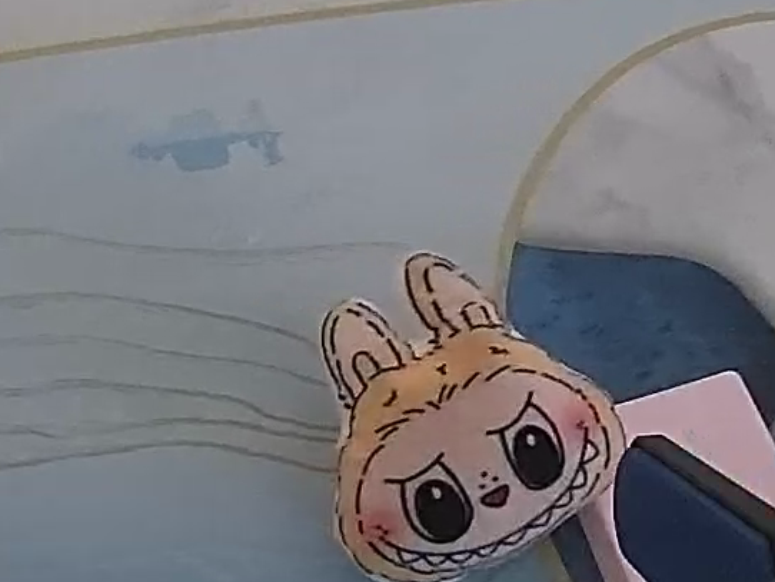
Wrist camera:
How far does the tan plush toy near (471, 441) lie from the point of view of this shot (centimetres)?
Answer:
Around 17.8cm
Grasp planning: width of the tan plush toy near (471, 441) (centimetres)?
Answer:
Around 4.4cm
